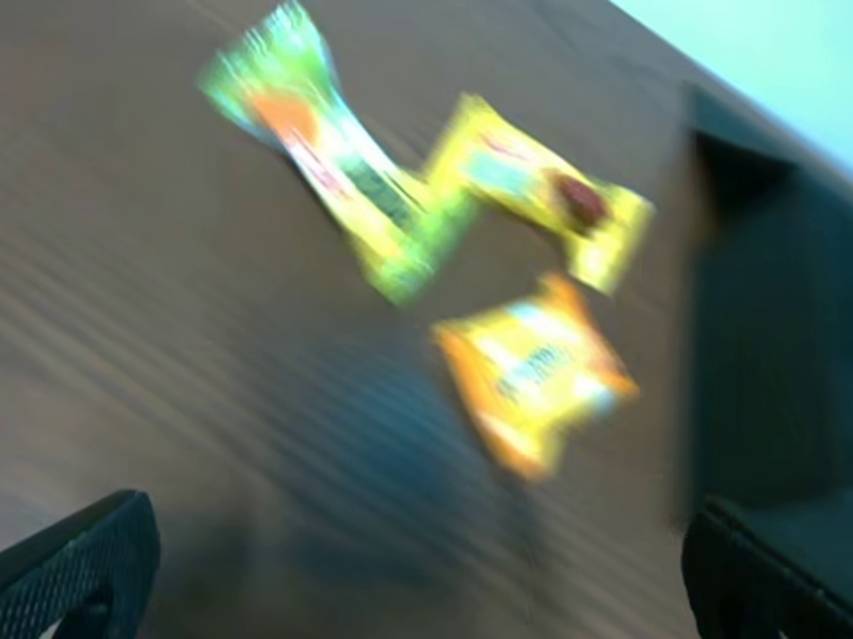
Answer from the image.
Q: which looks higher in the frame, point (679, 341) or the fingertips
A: In the frame, point (679, 341) appears higher than the fingertips.
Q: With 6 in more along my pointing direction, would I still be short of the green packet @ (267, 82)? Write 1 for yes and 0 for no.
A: 1
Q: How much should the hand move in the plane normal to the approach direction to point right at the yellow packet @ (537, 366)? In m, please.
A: In gripper coordinates, pointing the fingers straight at the yellow packet @ (537, 366) calls for a shift of 0.048 m to the right and 0.044 m down.
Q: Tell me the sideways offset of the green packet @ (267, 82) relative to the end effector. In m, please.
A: For the green packet @ (267, 82): 0.062 m to the left.
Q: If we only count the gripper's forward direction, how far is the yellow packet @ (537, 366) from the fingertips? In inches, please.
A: 5.0 in more.
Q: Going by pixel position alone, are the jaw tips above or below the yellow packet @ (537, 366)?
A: In the picture, the jaw tips are below the yellow packet @ (537, 366).
